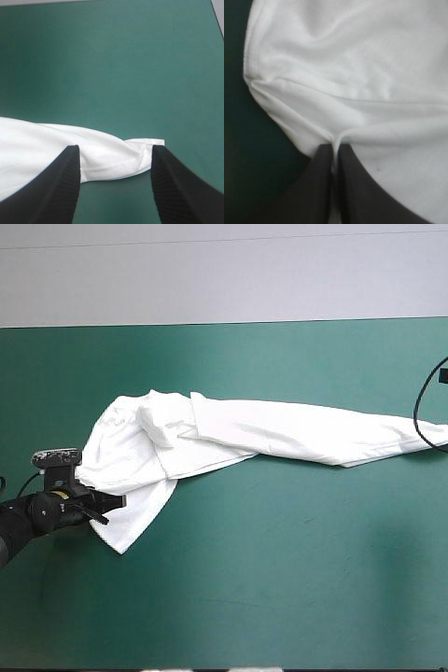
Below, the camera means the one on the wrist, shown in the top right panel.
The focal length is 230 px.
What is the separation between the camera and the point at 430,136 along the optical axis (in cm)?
12.6

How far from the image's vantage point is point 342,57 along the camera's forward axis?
0.128 m

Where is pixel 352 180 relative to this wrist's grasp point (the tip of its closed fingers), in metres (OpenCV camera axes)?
(0.005, -0.001, -0.038)

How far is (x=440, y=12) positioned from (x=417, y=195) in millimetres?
111

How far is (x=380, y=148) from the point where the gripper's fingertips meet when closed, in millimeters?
24

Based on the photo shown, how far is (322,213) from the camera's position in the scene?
6.7 centimetres

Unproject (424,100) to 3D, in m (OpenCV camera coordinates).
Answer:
(0.049, -0.006, 0.128)

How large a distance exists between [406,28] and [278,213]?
0.123 meters

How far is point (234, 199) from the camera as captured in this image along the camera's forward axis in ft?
0.366

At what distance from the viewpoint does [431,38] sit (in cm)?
14.1

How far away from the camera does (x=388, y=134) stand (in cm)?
12.1

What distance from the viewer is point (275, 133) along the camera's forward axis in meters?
0.118

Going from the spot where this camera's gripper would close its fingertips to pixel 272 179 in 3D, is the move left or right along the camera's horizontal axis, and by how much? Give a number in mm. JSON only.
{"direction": "left", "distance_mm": 32}

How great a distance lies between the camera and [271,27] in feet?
0.398

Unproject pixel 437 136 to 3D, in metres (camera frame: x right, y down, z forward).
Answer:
(0.055, 0.013, 0.127)

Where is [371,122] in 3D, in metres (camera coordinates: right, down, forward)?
(0.019, 0.006, 0.124)

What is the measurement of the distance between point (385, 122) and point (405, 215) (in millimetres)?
64

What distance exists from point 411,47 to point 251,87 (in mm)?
94

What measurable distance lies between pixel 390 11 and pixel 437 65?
0.042 meters

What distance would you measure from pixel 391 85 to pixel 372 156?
0.041 m

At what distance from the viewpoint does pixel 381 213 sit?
0.209ft
